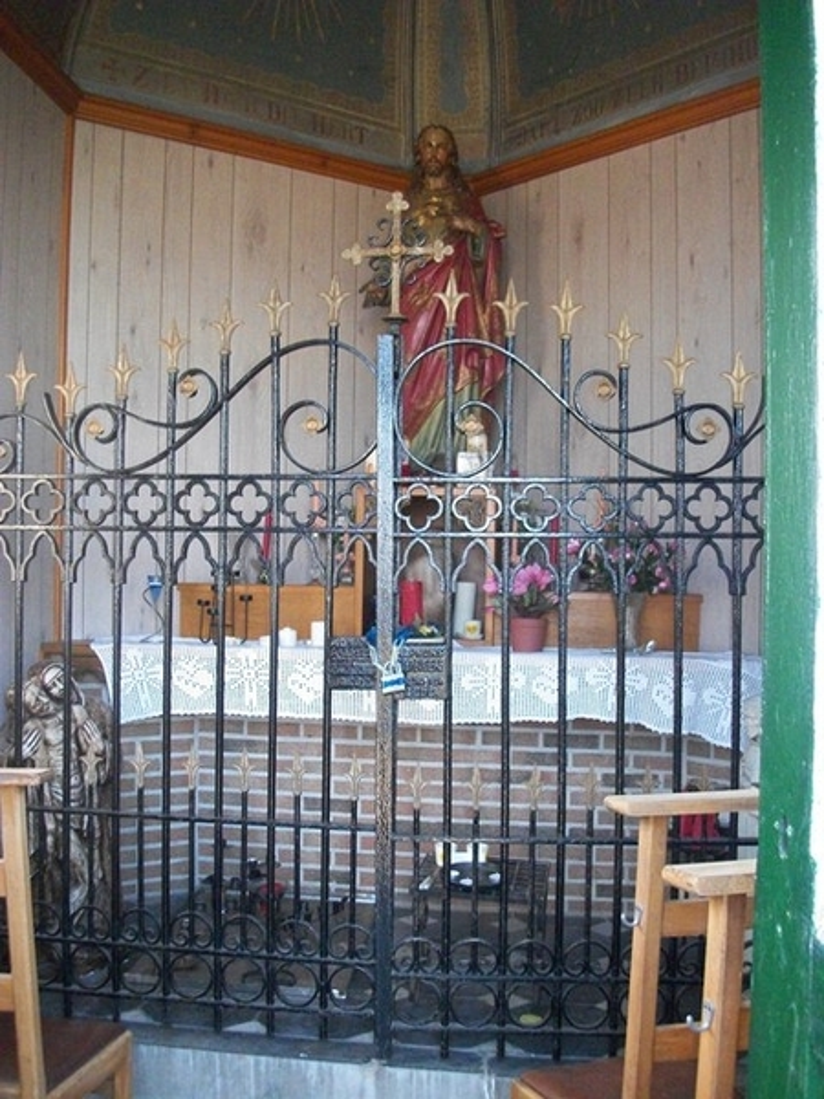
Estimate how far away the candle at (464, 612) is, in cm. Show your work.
Edges: (466, 581), (461, 637)
Real span ≈ 20.6 cm
Apparent span = sqrt((466 - 461)^2 + (637 - 581)^2) = 56 px
Focal length ≈ 1010 px
Depth = focal length * real span / apparent span = 1010 * 20.6 / 56 = 371.5 cm
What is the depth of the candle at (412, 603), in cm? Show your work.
Edges: (410, 579), (410, 629)
Real span ≈ 18.1 cm
Apparent span = 629 - 579 = 50 px
Depth = focal length * real span / apparent span = 1010 * 18.1 / 50 = 365.6 cm
